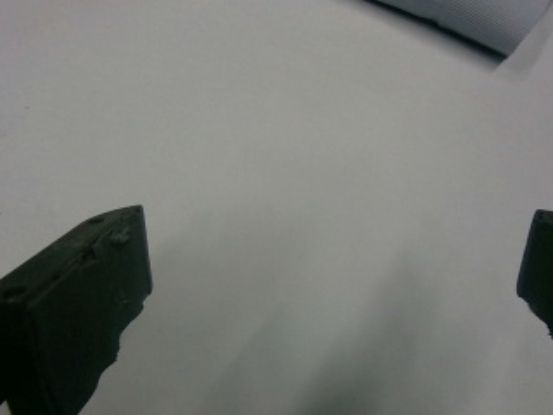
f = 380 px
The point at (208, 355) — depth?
5.3 inches

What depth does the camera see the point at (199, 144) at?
7.5 inches

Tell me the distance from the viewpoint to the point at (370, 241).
6.4 inches

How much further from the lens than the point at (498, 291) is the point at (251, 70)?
2.9 inches

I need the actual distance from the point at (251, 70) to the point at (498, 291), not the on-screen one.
6.9 inches

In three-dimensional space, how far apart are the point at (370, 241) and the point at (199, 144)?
3.8 inches

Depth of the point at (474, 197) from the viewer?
7.0 inches

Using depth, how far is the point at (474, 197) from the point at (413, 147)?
1.6 inches

